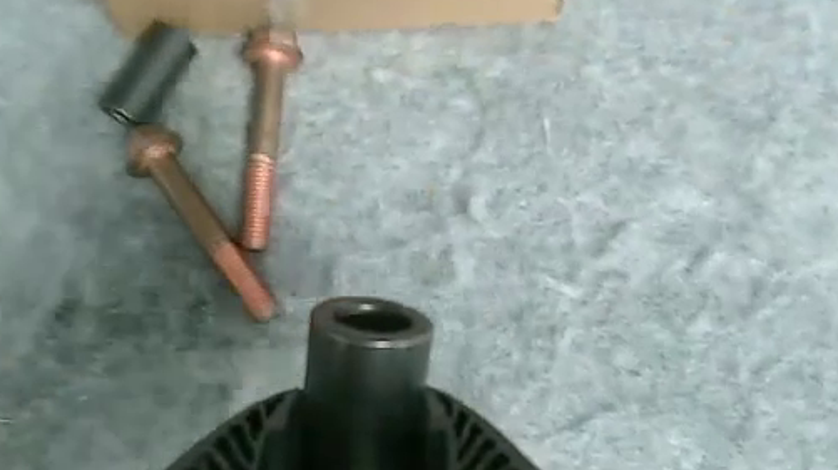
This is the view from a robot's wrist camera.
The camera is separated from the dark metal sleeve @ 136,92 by 9.6 inches.
